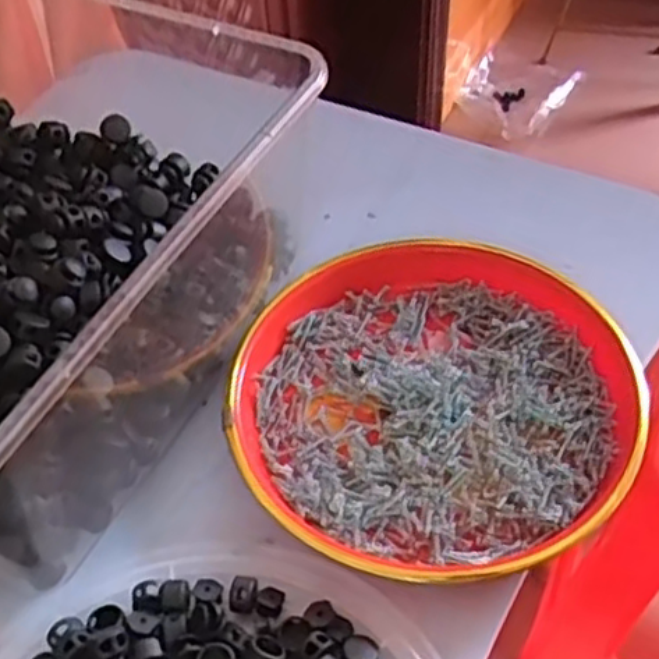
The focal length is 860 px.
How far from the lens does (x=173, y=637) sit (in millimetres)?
384

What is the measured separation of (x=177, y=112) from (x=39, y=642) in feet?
1.600

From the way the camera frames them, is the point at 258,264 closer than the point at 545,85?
Yes

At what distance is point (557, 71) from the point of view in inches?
77.58

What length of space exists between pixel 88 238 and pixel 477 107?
1456 millimetres

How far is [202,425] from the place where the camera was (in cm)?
49.1

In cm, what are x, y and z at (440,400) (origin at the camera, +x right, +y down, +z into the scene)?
(6.2, 4.0, 46.8)

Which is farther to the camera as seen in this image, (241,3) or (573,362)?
(241,3)

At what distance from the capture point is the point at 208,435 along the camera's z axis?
0.489 meters

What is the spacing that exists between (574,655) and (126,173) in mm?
704

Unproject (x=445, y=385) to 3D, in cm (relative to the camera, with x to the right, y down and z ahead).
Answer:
(6.5, 3.2, 47.6)

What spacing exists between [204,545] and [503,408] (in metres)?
0.176

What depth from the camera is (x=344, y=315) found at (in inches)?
20.46

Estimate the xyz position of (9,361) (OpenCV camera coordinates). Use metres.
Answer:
(-0.151, 0.016, 0.420)

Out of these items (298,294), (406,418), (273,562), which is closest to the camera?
(273,562)

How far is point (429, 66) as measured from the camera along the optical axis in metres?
1.668

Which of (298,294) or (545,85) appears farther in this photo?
(545,85)

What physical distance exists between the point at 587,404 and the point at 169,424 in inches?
8.90

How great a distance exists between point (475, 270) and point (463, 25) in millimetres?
1569

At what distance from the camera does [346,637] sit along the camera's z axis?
0.386 m

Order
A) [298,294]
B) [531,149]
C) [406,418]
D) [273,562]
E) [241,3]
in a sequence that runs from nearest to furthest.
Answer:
[273,562] → [406,418] → [298,294] → [241,3] → [531,149]

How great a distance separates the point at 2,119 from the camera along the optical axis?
58.1 centimetres

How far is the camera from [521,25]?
2.141m
